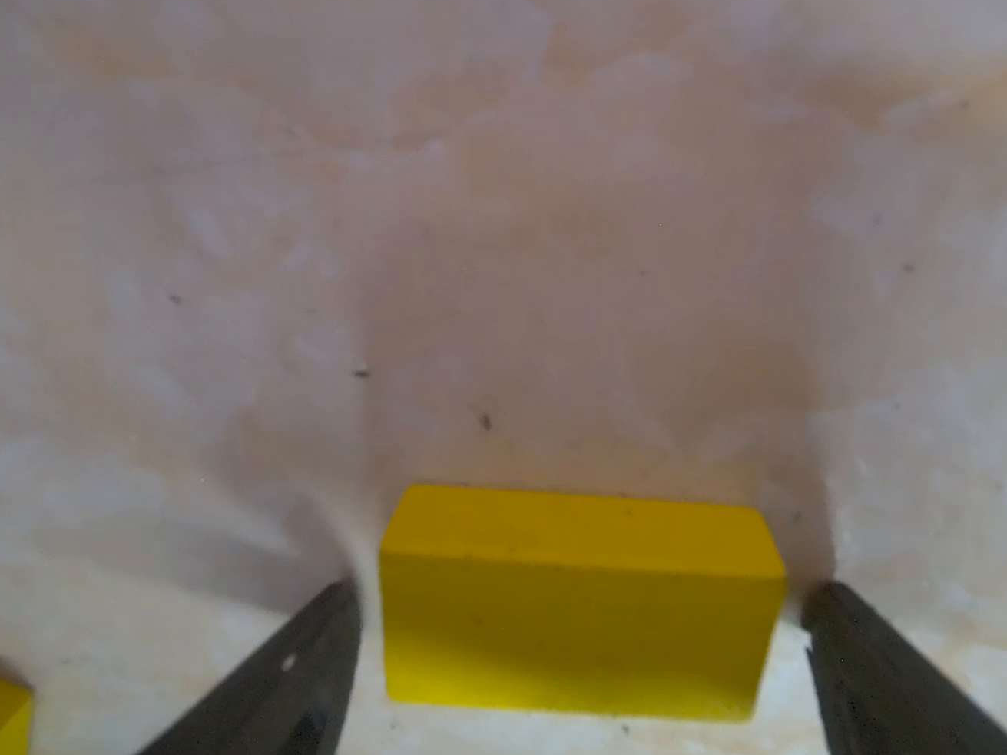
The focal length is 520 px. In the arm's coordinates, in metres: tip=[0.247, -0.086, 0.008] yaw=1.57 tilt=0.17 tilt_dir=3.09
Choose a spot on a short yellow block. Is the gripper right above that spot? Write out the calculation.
Short yellow block: at (576, 630)
Spot straight below the gripper: (579, 615)
Offset right in the picture ≈ 0.000 m
Offset up in the picture ≈ 0.010 m, ignoring height (the point only appears below the landing spot because of the viewpoint)
Picture right, in the arm's axes = (cos(yaw), sin(yaw)) = (cos(1.57), sin(1.57)) = (0.001, 1.000)
Picture up, in the arm's axes = (-sin(yaw), cos(yaw)) = (-1.000, 0.001)
Move = offset right * picture right + offset up * picture up = 0.000 * (0.001, 1.000) + 0.010 * (-1.000, 0.001) = (-0.010, 0.000) m
Target = tip + move = (0.247, -0.086) + (-0.010, 0.000) = (0.237, -0.086) m
Length of the move = sqrt((-0.010)^2 + 0.000^2) = 0.010 m
Lined up (within 0.02 m)? 0.010 < 0.02, so yes
